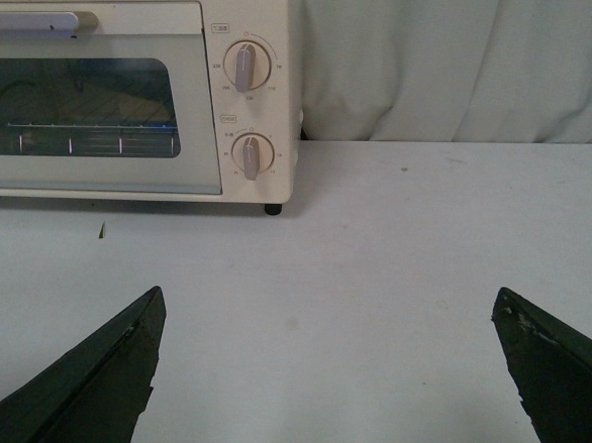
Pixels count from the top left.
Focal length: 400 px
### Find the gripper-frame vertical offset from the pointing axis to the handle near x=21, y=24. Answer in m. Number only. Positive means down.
-0.039

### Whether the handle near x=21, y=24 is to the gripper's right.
No.

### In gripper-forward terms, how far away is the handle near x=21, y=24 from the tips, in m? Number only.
0.239

